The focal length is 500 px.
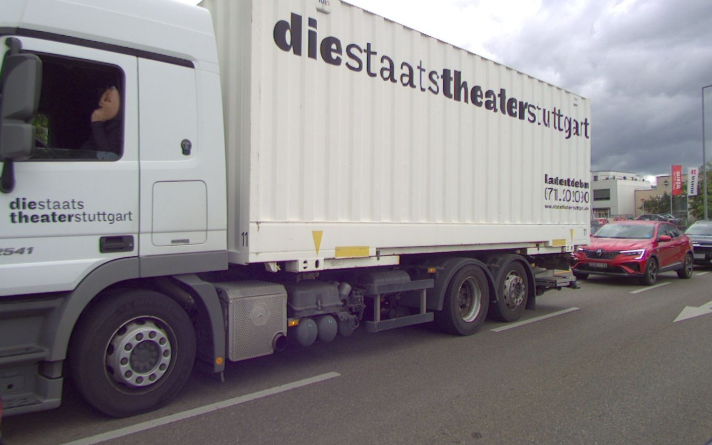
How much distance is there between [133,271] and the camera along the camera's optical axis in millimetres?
3600

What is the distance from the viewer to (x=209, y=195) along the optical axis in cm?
408

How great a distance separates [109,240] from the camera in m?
3.46

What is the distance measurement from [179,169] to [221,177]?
691mm

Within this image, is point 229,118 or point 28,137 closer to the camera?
point 28,137

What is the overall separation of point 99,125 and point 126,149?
249mm

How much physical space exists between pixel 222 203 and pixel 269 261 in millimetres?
774

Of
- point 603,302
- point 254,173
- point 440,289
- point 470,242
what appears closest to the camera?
point 254,173

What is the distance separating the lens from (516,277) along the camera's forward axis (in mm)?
7861

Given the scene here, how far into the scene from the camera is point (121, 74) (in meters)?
3.63

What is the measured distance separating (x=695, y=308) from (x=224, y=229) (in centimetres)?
861

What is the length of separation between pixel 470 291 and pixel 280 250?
355 centimetres

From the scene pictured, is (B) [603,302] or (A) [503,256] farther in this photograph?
(B) [603,302]

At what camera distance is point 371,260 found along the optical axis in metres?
5.54

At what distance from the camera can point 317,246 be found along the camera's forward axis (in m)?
4.91

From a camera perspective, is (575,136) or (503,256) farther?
(575,136)

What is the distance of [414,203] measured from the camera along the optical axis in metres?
5.98

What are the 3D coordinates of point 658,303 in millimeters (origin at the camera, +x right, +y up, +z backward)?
(5417, -1412, -9744)

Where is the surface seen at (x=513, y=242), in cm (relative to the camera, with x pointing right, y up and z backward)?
(233, -29, -777)

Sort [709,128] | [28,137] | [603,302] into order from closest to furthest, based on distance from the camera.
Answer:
[28,137] → [603,302] → [709,128]

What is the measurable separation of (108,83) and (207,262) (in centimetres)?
155

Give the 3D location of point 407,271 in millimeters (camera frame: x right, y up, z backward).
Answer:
(616, -579, -6319)

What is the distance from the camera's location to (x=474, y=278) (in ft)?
23.3
